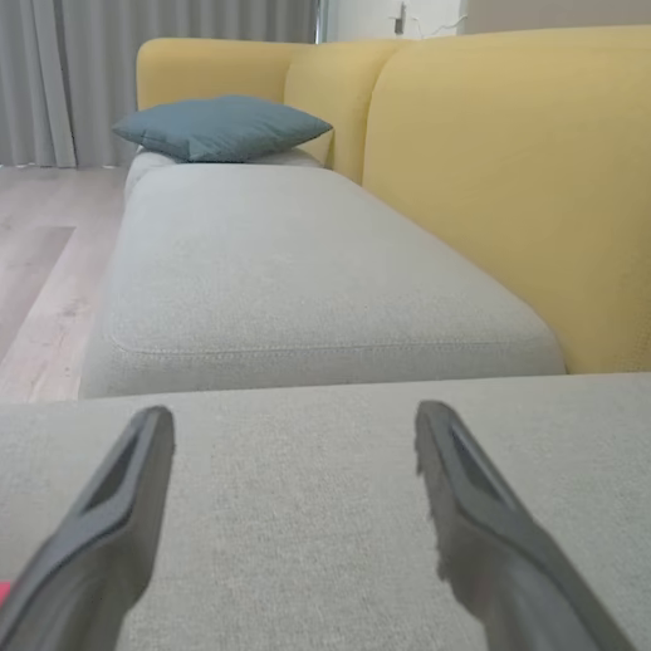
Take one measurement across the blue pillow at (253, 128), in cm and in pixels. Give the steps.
True size ≈ 63.8 cm
Opposite edges: (113, 128), (331, 128)
Size in the image = 331 − 113 = 218 px
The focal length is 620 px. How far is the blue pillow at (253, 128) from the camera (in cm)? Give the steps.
Distance = focal length × true size ÷ size in the image = 620 × 63.8 ÷ 218 = 181.4 cm
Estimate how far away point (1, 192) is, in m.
2.801
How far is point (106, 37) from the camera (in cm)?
325.4
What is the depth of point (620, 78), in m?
0.700
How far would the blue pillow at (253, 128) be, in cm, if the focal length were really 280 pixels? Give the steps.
Distance = focal length × true size ÷ size in the image = 280 × 63.8 ÷ 218 = 81.9 cm
